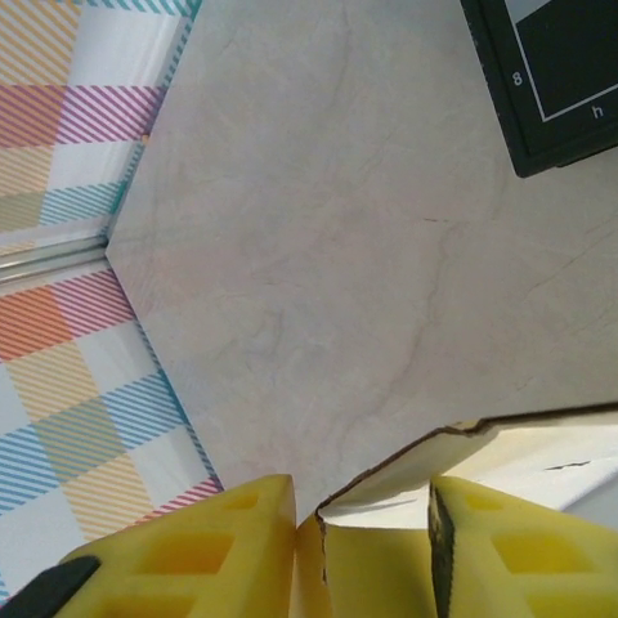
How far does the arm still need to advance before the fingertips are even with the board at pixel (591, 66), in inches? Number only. 5.6
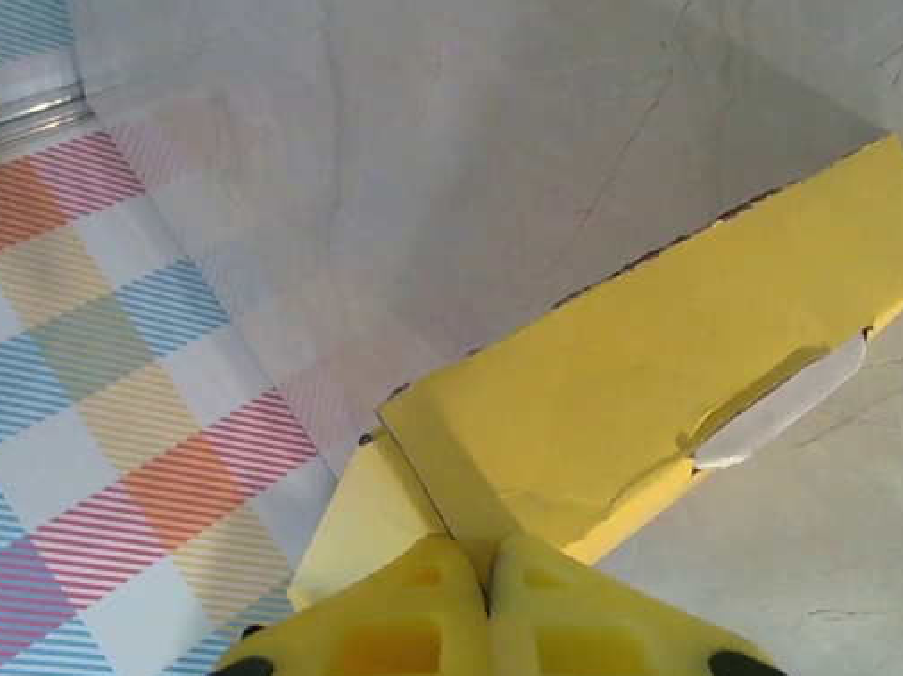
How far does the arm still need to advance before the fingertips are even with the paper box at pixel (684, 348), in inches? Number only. 1.2
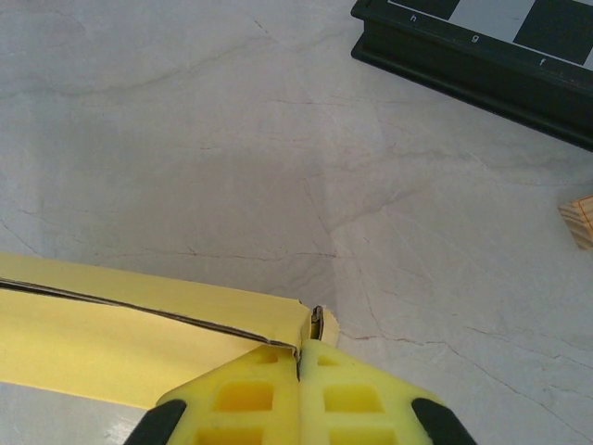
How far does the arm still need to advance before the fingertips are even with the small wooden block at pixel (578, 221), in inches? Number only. 5.0
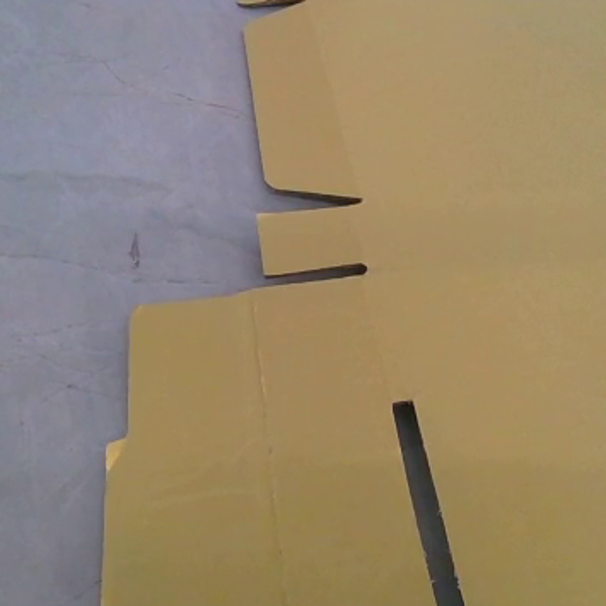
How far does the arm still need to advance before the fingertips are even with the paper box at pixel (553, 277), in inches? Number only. 4.7
